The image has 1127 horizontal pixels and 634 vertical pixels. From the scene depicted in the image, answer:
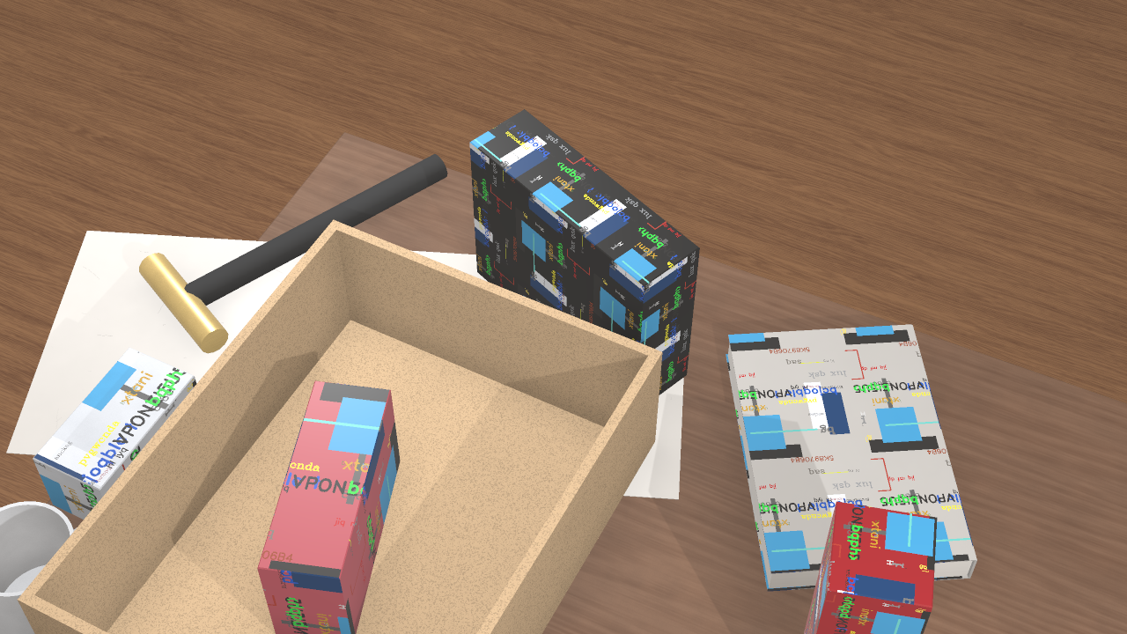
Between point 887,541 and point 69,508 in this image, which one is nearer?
point 887,541

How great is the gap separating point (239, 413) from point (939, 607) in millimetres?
568

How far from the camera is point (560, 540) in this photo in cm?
116.6

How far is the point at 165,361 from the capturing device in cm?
138.5

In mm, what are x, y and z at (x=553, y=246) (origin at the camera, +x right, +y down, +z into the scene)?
(-8, -58, 1306)

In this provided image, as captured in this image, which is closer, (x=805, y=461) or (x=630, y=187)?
(x=805, y=461)

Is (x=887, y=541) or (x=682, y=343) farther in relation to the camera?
(x=682, y=343)

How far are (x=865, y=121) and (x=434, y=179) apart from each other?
1166 mm

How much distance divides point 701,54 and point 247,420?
1.47 metres

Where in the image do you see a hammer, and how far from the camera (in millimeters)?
(273,254), 1433 millimeters

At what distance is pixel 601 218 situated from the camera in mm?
1269

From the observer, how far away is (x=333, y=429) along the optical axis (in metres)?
1.22

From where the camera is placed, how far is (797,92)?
253.7 centimetres

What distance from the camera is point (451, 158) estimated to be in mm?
2440

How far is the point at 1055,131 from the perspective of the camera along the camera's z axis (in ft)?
8.14

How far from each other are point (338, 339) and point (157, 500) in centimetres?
24.6

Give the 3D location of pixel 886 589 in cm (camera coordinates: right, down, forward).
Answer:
(20.2, 17.1, 100.7)

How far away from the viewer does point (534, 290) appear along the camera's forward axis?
1.38 metres
